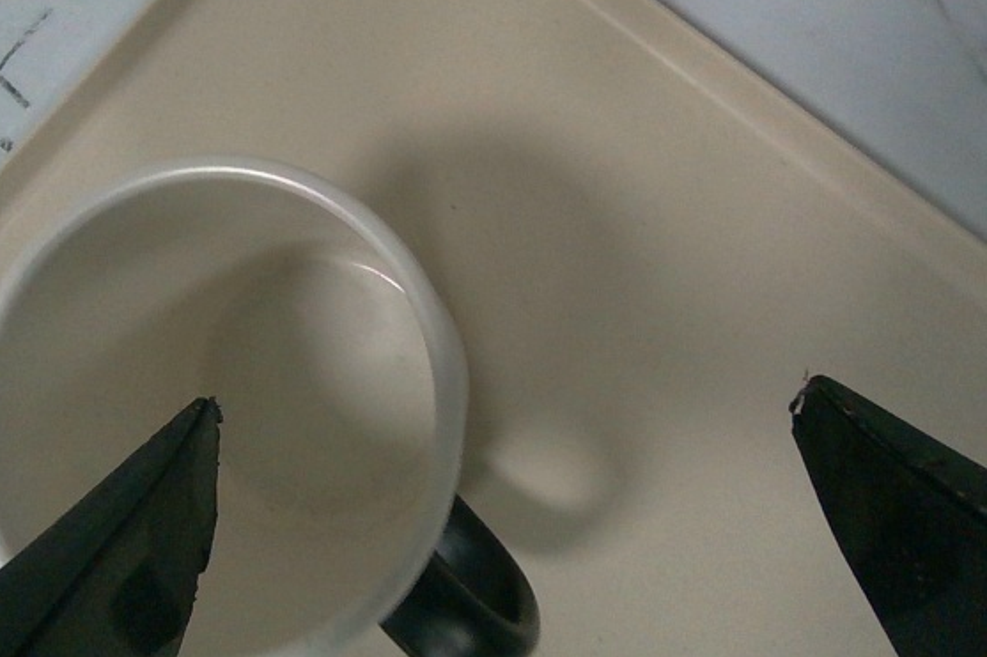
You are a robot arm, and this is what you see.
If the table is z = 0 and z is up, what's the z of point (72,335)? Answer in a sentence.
It's 7.0 centimeters up.
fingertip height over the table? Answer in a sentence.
The tips are 11.3 centimeters up.
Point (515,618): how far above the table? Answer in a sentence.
It's 6.4 centimeters up.
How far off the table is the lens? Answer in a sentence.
It's 21.6 centimeters up.
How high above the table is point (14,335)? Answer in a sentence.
Its height is 8.3 centimeters.
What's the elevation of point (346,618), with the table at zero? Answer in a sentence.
Its height is 8.8 centimeters.
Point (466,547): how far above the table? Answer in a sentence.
Its height is 6.6 centimeters.
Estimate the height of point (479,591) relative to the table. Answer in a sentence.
Its height is 6.7 centimeters.
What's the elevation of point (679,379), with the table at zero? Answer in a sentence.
Its height is 0.0 centimeters.
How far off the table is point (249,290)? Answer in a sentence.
It's 1.6 centimeters up.
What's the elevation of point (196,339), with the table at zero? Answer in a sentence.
Its height is 2.1 centimeters.
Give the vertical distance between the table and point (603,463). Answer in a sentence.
Its height is 0.0 centimeters.
